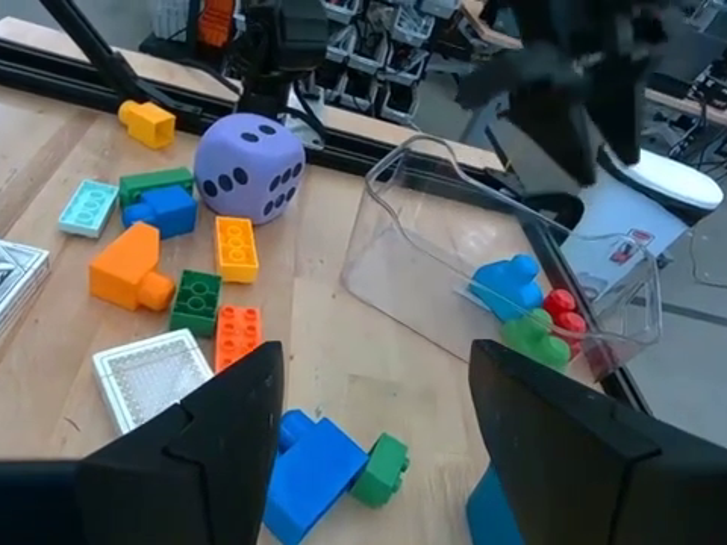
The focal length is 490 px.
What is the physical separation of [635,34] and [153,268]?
0.386 meters

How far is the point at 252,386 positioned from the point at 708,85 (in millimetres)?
2937

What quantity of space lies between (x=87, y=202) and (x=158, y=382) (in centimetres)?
20.1

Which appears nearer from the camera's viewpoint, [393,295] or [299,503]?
[299,503]

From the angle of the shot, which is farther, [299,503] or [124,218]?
[124,218]

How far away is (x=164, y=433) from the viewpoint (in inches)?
2.41

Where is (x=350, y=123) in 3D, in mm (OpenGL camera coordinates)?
(-20, 220, -720)

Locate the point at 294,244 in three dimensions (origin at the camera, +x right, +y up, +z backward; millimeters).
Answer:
(-69, 28, -479)

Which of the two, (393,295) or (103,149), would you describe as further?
(103,149)

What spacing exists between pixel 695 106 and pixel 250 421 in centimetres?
270.1

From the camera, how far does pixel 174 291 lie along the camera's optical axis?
364 mm

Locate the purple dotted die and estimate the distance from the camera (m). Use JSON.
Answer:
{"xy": [249, 171], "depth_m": 0.431}

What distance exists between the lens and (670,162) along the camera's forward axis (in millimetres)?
1996

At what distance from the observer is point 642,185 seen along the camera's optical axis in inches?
71.06

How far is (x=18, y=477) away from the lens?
0.032 metres

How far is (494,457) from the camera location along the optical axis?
9.4cm

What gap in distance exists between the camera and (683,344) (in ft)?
7.444

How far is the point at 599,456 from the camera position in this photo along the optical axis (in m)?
0.064
